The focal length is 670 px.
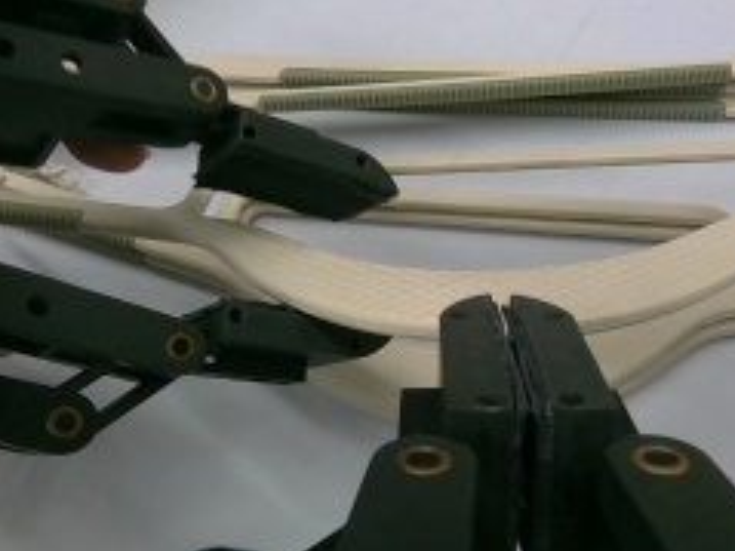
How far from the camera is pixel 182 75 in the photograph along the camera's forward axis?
136 mm

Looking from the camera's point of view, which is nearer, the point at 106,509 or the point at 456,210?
the point at 106,509

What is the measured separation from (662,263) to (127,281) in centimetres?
16.4

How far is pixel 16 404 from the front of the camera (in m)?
0.113

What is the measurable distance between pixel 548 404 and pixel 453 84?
0.171 m

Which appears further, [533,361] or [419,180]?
[419,180]

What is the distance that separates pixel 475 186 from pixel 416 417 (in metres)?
0.139

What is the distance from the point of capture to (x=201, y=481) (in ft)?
0.580

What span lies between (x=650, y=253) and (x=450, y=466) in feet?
0.230

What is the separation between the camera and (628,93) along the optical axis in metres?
0.213

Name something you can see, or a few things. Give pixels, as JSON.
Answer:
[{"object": "hanger", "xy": [484, 281]}]

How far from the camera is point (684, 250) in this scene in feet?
0.382

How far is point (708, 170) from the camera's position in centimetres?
19.5

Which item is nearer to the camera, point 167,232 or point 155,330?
point 155,330

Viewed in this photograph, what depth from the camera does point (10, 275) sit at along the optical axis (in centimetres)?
11.3

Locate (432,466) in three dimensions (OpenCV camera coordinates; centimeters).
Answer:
(0.7, 1.9, 6.7)

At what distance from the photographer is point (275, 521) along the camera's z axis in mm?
167

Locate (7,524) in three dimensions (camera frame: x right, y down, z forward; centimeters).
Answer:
(-9.3, 6.5, 18.2)
